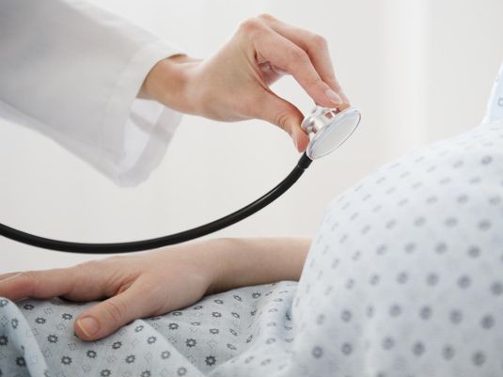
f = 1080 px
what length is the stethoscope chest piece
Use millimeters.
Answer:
about 45 mm
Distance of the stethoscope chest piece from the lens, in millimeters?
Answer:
about 736 mm
